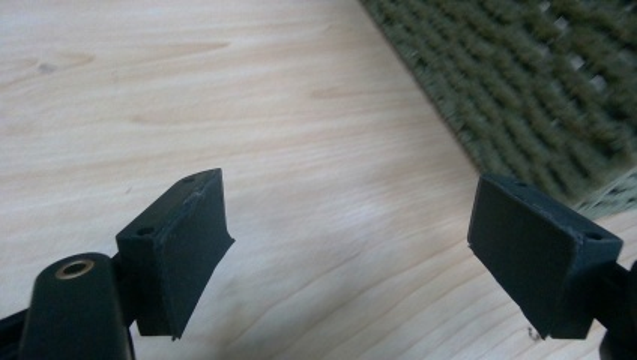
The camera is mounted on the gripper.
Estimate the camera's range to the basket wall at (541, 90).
That's 136 mm.
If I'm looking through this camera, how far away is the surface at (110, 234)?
Roughly 125 mm from the viewpoint.
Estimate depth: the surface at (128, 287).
Close to 65 mm.
